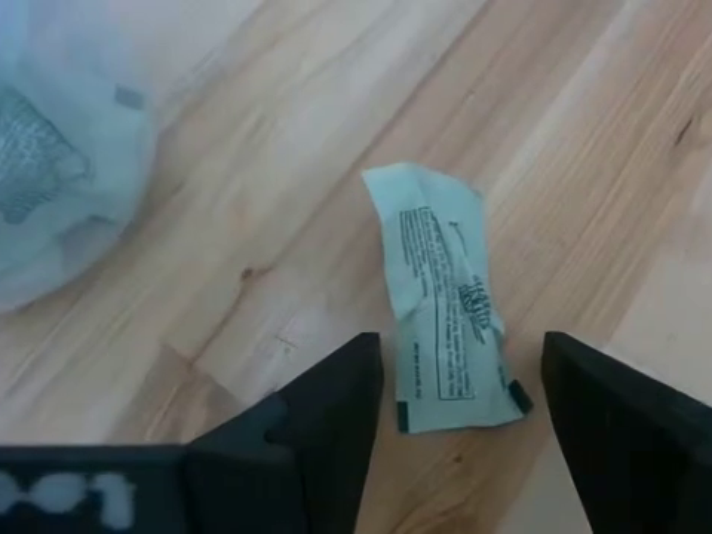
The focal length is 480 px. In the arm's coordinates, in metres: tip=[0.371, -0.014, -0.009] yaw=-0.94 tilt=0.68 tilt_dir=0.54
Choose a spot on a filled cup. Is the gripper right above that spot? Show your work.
Filled cup: at (17, 163)
Going straight down, the gripper lands at: (465, 356)
Error right in the picture ≈ -0.093 m
Error up in the picture ≈ 0.034 m
Picture right, in the arm's axes = (cos(yaw), sin(yaw)) = (cos(-0.94), sin(-0.94)) = (0.590, -0.808)
Picture up, in the arm's axes = (-sin(yaw), cos(yaw)) = (0.808, 0.590)
Move = error right × picture right + error up × picture up = -0.093 × (0.590, -0.808) + 0.034 × (0.808, 0.590) = (-0.027, 0.095) m
New position = tip + move = (0.371, -0.014) + (-0.027, 0.095) = (0.344, 0.081) m
Length of the move = √((-0.027)² + 0.095²) = 0.099 m
Lined up (within 0.02 m)? 0.099 ≥ 0.02, so no
